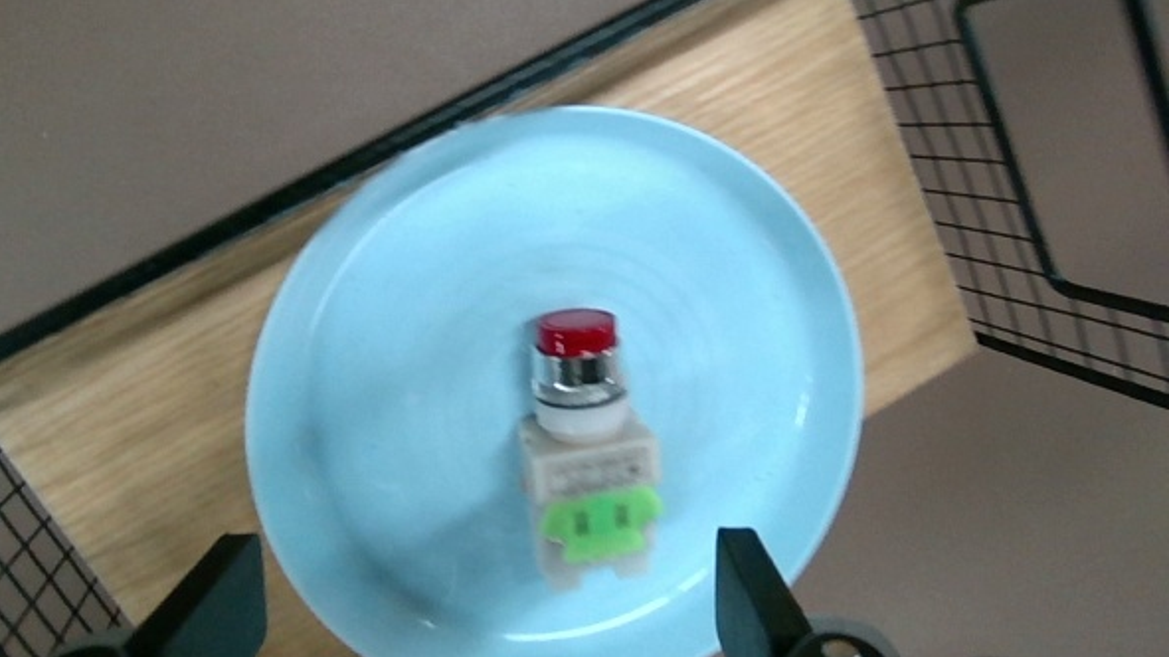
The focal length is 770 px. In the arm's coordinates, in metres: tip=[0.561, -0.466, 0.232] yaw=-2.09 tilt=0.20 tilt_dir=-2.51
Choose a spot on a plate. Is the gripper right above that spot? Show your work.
Plate: at (388, 398)
Going straight down, the gripper lands at: (464, 420)
Offset right in the picture ≈ -0.023 m
Offset up in the picture ≈ 0.010 m
Picture right, in the arm's axes = (cos(yaw), sin(yaw)) = (cos(-2.09), sin(-2.09)) = (-0.496, -0.868)
Picture up, in the arm's axes = (-sin(yaw), cos(yaw)) = (0.868, -0.496)
Move = offset right · picture right + offset up · picture up = -0.023 · (-0.496, -0.868) + 0.010 · (0.868, -0.496) = (0.020, 0.015) m
Goal = tip + move = (0.561, -0.466) + (0.020, 0.015) = (0.581, -0.451) m
Distance to move = √(0.020² + 0.015²) = 0.025 m
Lined up (within 0.02 m)? 0.025 ≥ 0.02, so no
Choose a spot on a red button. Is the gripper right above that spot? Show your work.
Red button: at (568, 333)
Going straight down, the gripper lands at: (464, 420)
Offset right in the picture ≈ 0.028 m
Offset up in the picture ≈ 0.032 m
Picture right, in the arm's axes = (cos(yaw), sin(yaw)) = (cos(-2.09), sin(-2.09)) = (-0.496, -0.868)
Picture up, in the arm's axes = (-sin(yaw), cos(yaw)) = (0.868, -0.496)
Move = offset right · picture right + offset up · picture up = 0.028 · (-0.496, -0.868) + 0.032 · (0.868, -0.496) = (0.014, -0.040) m
Goal = tip + move = (0.561, -0.466) + (0.014, -0.040) = (0.575, -0.506) m
Distance to move = √(0.014² + (-0.040)²) = 0.042 m
Lined up (within 0.02 m)? 0.042 ≥ 0.02, so no
